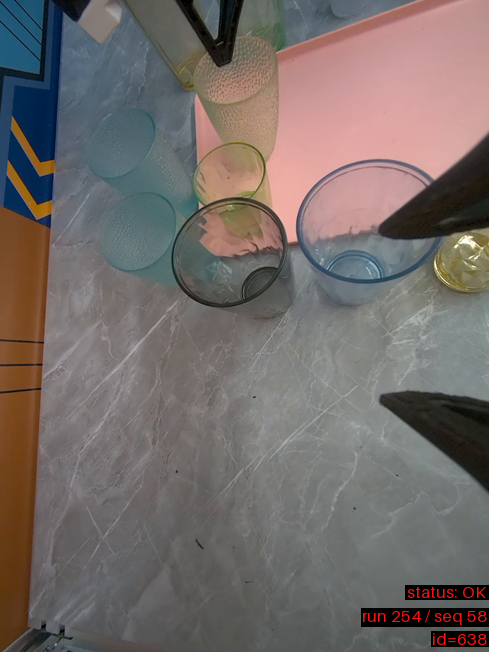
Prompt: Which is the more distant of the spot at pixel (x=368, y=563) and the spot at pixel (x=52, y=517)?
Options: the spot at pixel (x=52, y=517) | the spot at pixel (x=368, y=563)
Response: the spot at pixel (x=52, y=517)

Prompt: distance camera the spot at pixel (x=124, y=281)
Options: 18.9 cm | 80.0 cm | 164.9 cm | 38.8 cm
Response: 38.8 cm

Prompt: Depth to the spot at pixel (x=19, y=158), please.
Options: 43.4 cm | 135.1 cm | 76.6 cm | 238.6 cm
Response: 43.4 cm

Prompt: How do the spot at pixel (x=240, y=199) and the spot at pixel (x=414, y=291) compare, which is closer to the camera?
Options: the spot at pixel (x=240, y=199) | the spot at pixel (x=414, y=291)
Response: the spot at pixel (x=240, y=199)

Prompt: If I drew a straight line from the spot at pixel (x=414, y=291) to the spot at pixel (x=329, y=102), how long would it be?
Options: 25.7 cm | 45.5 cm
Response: 25.7 cm

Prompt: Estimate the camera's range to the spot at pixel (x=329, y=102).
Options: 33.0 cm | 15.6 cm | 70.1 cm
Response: 33.0 cm

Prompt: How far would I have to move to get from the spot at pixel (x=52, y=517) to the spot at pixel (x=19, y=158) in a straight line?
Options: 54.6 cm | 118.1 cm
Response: 54.6 cm

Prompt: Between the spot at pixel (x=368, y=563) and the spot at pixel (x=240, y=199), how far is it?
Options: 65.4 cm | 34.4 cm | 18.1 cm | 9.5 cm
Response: 34.4 cm

